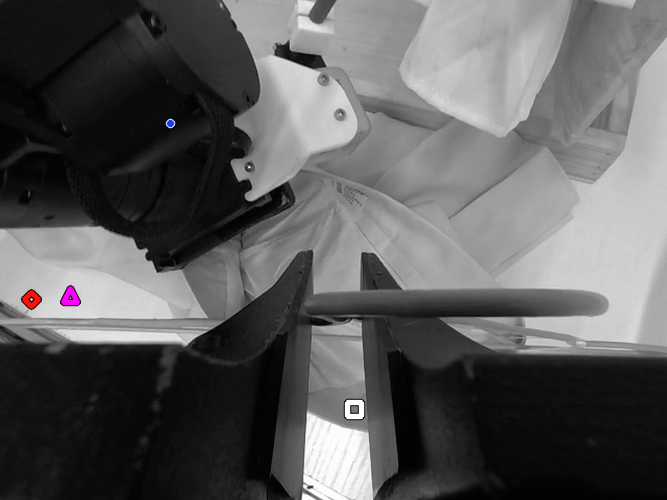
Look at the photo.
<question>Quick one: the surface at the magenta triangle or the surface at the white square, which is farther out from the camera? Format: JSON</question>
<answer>{"answer": "surface at the magenta triangle"}</answer>
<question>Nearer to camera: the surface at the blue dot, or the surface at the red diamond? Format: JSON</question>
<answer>{"answer": "surface at the blue dot"}</answer>
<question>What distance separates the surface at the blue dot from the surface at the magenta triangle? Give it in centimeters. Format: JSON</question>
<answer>{"answer_cm": 34.4}</answer>
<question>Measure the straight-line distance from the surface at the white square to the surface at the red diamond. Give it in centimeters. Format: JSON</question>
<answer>{"answer_cm": 32.8}</answer>
